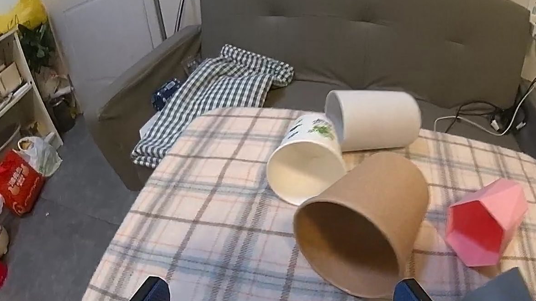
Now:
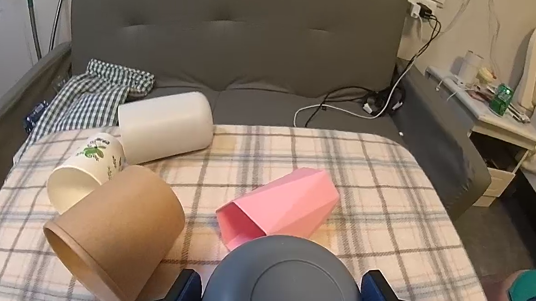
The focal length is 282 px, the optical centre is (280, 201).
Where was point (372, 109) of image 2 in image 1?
[498, 126]
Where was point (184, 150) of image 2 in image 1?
[389, 145]
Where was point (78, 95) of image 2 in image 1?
[216, 77]
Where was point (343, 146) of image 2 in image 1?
[508, 162]
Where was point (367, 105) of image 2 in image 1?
[494, 121]
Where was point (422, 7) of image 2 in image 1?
out of view
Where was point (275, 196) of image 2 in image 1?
[501, 200]
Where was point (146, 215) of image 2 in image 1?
[417, 203]
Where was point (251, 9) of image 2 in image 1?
[392, 14]
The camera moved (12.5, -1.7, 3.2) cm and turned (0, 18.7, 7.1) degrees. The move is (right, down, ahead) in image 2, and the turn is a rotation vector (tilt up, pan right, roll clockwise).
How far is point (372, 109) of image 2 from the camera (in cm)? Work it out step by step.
Match in image 1: (498, 126)
Lens distortion: too large to triangulate
Estimated depth ≈ 85.3 cm
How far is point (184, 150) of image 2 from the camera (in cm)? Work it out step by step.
Match in image 1: (389, 145)
Lens distortion: too large to triangulate
Estimated depth ≈ 30.0 cm
